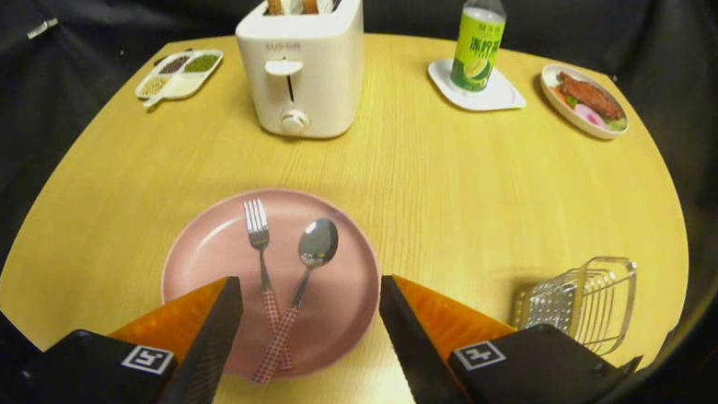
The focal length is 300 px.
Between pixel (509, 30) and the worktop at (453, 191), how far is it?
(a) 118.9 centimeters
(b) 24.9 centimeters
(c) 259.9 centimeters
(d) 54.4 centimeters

d

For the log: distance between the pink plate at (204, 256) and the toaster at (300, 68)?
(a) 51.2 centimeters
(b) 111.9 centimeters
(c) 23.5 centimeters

c

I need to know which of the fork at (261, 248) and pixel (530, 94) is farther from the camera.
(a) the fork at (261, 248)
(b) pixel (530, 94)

b

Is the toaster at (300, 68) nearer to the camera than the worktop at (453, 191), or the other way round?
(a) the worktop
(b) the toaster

b

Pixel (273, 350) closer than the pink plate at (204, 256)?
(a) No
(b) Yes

b

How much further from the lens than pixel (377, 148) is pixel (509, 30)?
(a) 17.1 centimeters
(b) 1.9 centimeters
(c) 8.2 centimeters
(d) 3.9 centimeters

a

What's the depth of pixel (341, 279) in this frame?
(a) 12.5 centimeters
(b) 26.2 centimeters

b

